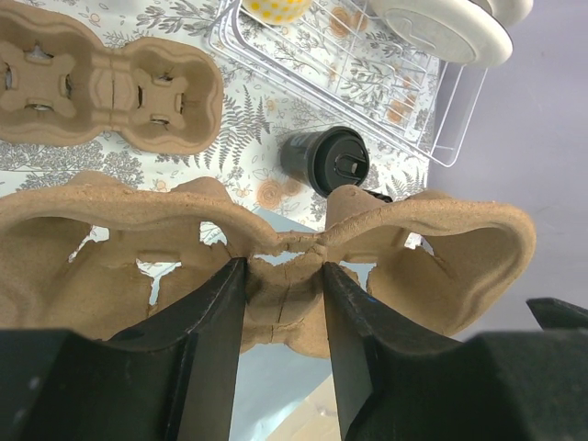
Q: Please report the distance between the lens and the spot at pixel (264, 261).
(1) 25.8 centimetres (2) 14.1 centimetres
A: 2
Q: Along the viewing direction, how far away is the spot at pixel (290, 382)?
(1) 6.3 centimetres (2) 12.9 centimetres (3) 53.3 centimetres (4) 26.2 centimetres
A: 4
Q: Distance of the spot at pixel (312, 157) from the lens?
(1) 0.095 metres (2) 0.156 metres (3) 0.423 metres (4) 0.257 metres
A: 3
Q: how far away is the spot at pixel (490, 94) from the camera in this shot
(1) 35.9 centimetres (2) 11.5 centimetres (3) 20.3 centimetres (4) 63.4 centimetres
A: 4
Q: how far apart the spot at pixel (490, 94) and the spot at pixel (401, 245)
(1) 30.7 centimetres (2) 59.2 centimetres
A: 2
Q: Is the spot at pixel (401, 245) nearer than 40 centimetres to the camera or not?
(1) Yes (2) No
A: 1
